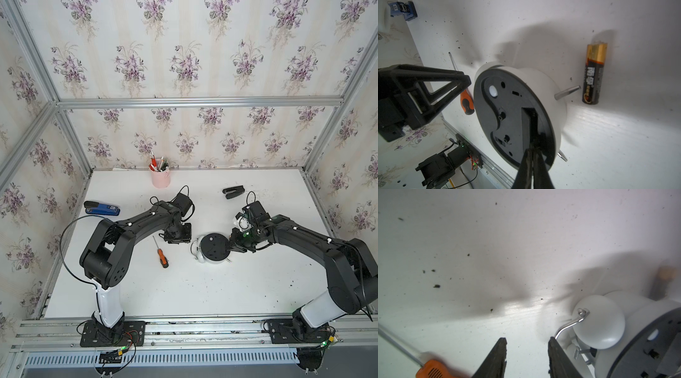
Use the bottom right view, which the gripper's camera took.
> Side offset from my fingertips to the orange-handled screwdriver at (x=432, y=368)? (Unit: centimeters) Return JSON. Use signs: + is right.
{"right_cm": -9.6}
